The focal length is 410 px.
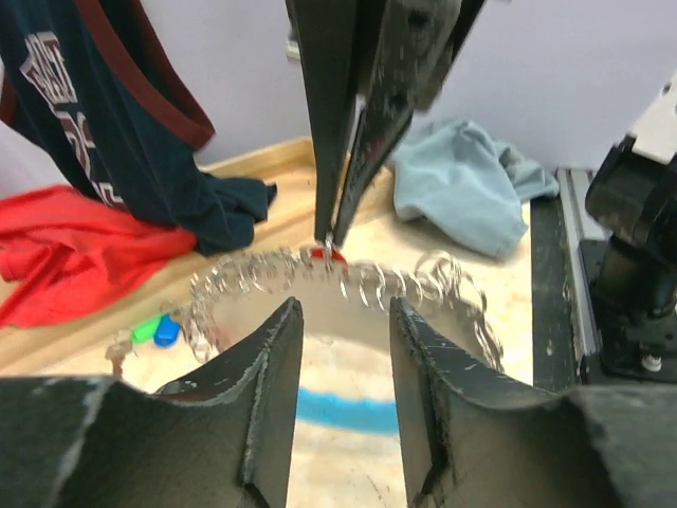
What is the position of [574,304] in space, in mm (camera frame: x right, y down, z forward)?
(231, 50, 411)

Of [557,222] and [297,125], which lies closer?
[557,222]

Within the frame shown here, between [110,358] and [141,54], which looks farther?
[110,358]

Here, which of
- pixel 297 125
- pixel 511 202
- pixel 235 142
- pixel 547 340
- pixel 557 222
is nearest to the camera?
pixel 547 340

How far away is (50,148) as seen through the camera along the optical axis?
1.667 ft

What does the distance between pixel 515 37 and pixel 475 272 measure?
0.355m

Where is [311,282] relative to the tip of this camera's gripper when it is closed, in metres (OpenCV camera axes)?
(-0.017, -0.005, 0.060)

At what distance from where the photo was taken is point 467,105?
644 mm

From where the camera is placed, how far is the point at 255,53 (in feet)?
2.316

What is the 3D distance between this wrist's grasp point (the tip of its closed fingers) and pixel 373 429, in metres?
0.201

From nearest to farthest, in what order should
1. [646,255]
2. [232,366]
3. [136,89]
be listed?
1. [232,366]
2. [136,89]
3. [646,255]

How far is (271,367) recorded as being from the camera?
3.46 inches

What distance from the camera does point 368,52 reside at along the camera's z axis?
141 mm

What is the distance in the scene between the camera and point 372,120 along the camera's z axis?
158mm

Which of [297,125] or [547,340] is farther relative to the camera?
[297,125]

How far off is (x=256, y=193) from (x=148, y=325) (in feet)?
0.746

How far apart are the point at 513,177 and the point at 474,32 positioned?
0.217 metres

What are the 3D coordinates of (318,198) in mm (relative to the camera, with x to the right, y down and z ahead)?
(-11, -25, 184)

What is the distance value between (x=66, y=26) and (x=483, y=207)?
1.373ft

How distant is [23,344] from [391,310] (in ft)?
1.268

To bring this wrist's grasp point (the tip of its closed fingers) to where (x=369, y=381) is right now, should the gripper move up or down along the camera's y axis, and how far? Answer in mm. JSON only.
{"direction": "down", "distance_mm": 89}

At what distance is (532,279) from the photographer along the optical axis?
460mm

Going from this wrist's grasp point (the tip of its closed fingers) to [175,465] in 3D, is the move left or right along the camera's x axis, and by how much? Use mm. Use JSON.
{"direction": "left", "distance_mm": 21}

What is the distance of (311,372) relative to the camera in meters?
0.365

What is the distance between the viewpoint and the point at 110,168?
37.4 cm

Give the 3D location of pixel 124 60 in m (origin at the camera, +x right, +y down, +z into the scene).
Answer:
(-0.160, -0.141, 0.297)

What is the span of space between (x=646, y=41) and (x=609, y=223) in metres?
0.353
